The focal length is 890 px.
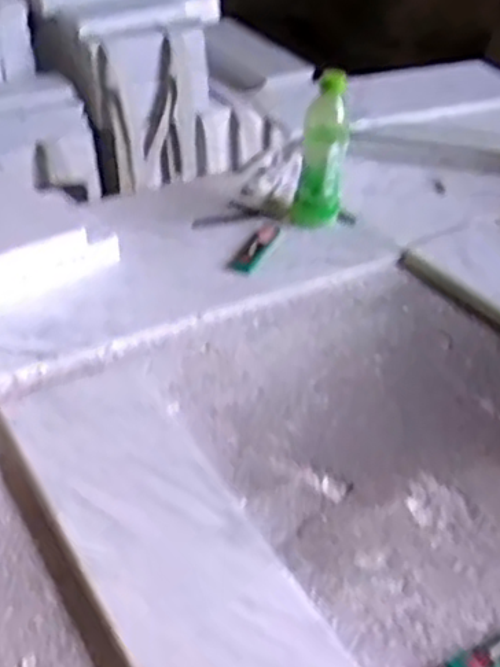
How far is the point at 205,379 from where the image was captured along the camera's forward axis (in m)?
0.981

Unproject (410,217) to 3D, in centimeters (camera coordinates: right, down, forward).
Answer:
(22.6, -16.5, 127.8)

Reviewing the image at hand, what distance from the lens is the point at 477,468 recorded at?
35.22 inches

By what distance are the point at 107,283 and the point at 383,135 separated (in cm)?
54.6

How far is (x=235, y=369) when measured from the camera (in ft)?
3.285

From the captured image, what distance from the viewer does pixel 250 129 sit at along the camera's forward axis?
2311mm

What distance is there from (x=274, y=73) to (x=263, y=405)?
1.608 m

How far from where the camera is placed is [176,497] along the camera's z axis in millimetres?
821

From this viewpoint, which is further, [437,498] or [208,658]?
[437,498]

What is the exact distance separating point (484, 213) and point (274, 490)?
638 millimetres

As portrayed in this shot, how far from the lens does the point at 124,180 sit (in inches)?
88.99

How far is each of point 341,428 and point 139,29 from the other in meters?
1.573

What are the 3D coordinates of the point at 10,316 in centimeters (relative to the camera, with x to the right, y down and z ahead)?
(-27.6, -2.0, 101.7)

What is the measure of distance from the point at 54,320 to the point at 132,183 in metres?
1.296

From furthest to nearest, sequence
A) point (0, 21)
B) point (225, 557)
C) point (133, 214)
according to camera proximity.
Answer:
point (0, 21) > point (133, 214) > point (225, 557)

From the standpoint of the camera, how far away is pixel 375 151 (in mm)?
1393

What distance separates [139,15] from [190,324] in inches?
57.63

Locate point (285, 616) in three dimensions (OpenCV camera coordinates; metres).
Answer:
(0.028, 0.227, 0.721)

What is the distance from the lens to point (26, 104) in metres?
2.173

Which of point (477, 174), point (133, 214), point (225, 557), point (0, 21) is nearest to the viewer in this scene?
point (225, 557)

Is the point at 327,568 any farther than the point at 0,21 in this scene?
No

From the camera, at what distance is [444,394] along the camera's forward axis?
982 mm

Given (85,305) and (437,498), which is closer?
(437,498)
